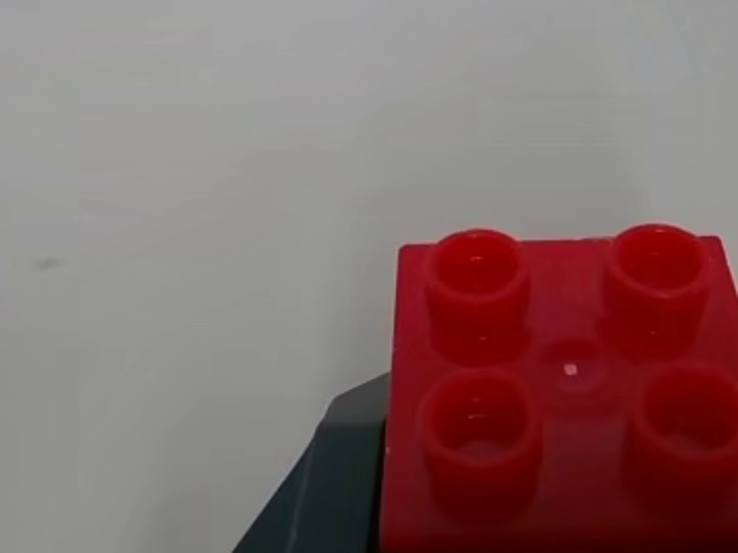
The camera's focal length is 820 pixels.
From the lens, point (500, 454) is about 58mm away.
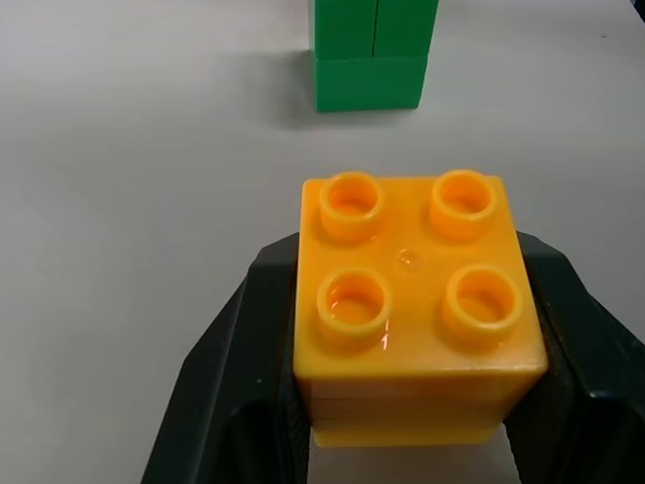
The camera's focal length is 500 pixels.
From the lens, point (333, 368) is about 65mm away.
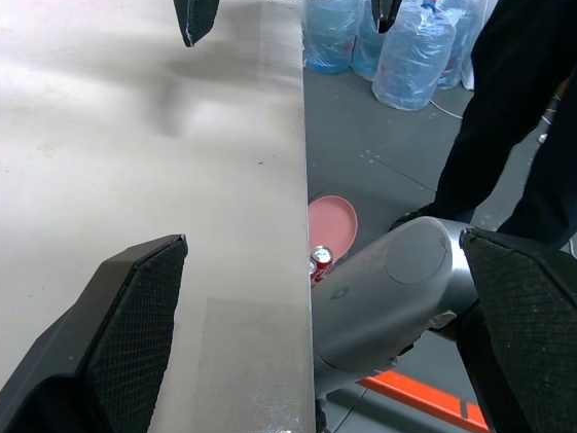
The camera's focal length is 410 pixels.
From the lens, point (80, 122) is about 191mm away.
